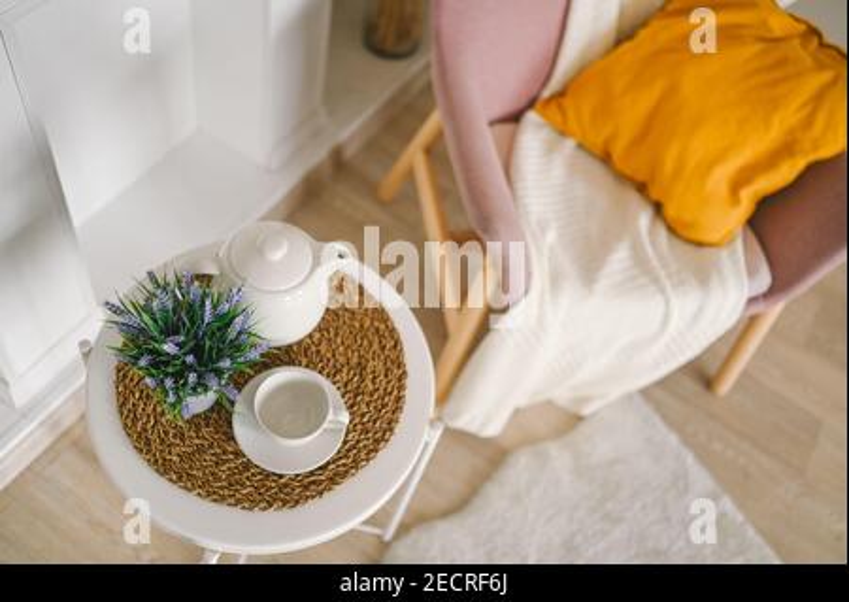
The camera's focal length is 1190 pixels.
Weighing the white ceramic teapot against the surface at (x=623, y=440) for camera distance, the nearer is the white ceramic teapot.
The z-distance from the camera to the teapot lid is 4.6 ft.
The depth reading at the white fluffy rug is 6.8 ft.
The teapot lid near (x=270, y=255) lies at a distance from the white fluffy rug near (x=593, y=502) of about 3.0 ft.
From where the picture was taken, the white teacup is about 4.8 ft away.
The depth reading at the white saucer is 4.8 ft.
